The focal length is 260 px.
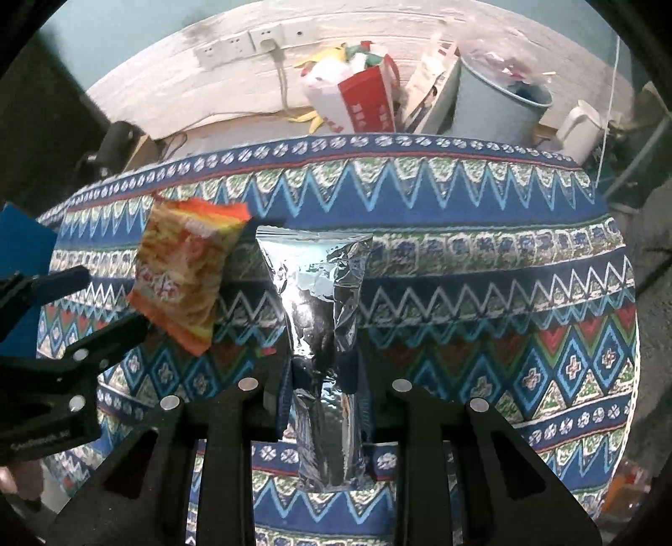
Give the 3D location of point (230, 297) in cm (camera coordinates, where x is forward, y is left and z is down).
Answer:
(16.6, 6.4, 1.7)

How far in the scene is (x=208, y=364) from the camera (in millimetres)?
157

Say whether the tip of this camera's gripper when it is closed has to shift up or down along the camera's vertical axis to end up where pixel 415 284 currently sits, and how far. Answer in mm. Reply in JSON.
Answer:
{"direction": "up", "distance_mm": 29}

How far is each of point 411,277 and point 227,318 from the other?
4.78 inches

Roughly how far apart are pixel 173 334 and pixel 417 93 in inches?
27.00

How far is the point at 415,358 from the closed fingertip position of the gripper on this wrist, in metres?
0.05

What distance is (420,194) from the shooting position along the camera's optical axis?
0.15 metres

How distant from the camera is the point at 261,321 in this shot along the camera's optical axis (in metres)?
0.16

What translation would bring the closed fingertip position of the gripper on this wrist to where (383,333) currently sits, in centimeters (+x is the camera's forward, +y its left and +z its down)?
(1.7, -3.3, 0.0)

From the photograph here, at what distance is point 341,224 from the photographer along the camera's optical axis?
0.16 meters

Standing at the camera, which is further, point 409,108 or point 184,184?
point 409,108

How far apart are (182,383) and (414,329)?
16.2 cm

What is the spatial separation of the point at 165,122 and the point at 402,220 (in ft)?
3.24

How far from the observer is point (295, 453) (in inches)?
5.16

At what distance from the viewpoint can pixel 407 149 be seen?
0.508 ft

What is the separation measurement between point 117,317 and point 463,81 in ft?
2.34

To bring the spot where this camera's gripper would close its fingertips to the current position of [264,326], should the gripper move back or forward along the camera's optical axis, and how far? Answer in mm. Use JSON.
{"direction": "forward", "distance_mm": 30}

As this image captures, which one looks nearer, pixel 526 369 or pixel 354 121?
pixel 526 369

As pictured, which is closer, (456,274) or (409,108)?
(456,274)

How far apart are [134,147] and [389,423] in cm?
109.2

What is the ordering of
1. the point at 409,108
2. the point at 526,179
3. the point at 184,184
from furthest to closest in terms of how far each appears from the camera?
the point at 409,108
the point at 184,184
the point at 526,179

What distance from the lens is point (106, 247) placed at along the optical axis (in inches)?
7.53

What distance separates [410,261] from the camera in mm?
152

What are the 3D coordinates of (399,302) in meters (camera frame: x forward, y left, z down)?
(0.149, -0.044, 0.018)

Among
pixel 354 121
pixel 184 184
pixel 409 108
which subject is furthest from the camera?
pixel 409 108

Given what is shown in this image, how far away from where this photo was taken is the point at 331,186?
163mm

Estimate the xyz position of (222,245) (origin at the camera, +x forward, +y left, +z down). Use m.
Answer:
(0.143, 0.060, -0.016)
